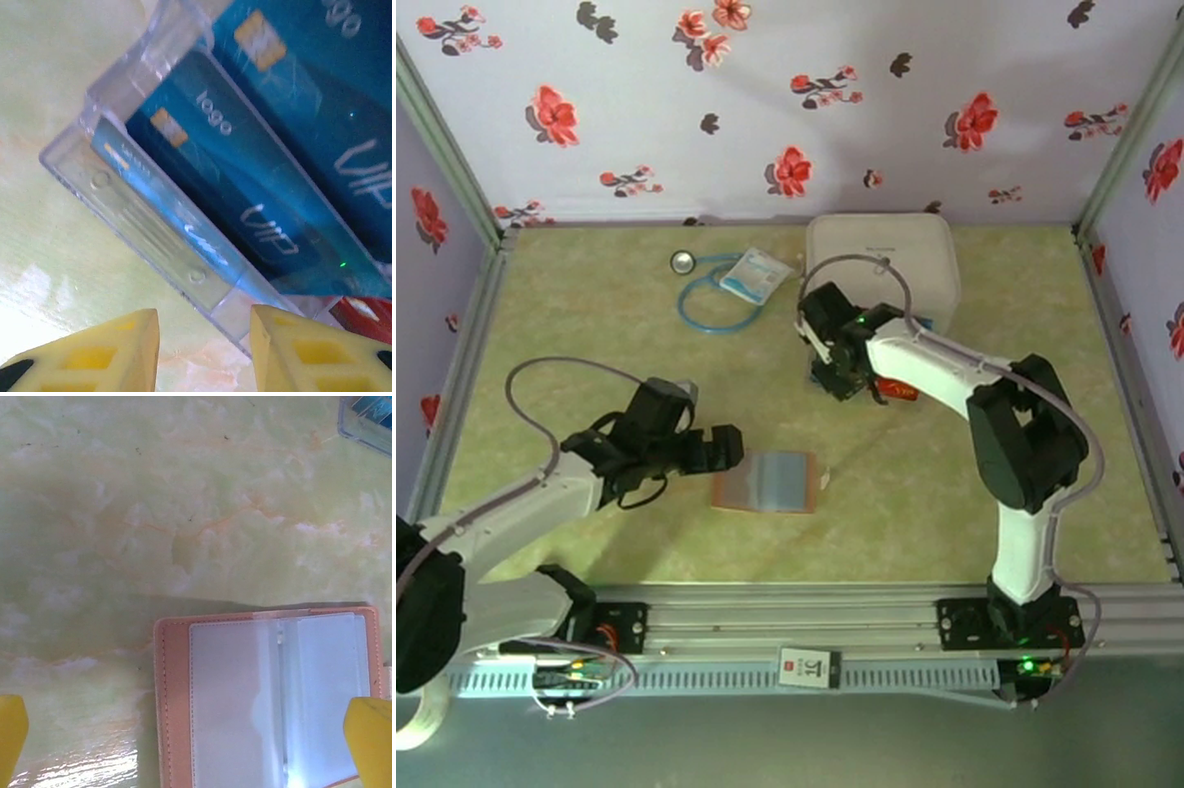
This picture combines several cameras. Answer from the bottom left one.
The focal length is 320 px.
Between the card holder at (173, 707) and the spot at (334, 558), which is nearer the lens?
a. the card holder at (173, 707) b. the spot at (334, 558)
a
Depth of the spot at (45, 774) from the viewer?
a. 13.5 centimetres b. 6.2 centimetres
a
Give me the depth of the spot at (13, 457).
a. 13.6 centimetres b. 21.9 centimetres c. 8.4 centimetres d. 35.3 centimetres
a
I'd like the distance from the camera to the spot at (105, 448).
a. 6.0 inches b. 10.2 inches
a
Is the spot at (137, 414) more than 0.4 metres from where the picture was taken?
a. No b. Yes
a
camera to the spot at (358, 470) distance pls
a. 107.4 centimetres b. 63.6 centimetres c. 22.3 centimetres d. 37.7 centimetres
c
